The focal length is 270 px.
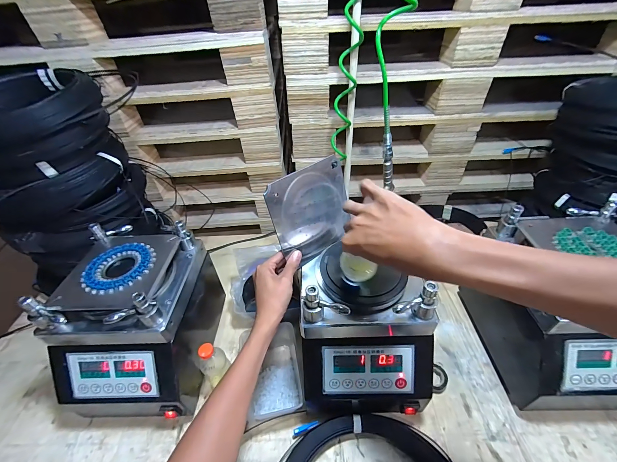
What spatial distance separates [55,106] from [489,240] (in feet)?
2.637

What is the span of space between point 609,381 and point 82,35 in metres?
1.325

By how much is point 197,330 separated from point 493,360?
682mm

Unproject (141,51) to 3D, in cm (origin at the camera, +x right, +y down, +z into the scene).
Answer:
(-44.3, -47.5, 70.9)

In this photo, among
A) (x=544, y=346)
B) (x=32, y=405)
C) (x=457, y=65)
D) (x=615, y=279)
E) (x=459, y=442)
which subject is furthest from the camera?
(x=457, y=65)

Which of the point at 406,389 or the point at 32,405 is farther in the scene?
the point at 32,405

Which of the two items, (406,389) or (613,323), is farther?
(406,389)

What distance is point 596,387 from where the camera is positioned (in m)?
0.442

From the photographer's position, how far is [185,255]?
55.6 cm

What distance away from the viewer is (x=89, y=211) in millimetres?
665

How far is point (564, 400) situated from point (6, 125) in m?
1.200

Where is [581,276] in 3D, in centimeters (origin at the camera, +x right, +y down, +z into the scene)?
(20.0, 3.3, 19.7)

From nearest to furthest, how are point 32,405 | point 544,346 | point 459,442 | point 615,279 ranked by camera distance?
point 615,279, point 544,346, point 459,442, point 32,405

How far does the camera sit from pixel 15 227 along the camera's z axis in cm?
63.2

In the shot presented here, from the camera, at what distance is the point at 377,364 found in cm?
45.4

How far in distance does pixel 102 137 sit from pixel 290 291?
25.64 inches

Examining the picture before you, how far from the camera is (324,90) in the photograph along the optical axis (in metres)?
0.754

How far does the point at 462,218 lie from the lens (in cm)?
90.6

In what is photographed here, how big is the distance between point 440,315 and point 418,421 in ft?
0.865

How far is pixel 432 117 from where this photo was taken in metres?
0.805

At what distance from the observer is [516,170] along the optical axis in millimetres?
893

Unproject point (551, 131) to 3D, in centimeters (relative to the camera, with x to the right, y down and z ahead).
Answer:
(67.4, -27.8, 74.3)

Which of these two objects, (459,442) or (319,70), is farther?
(319,70)
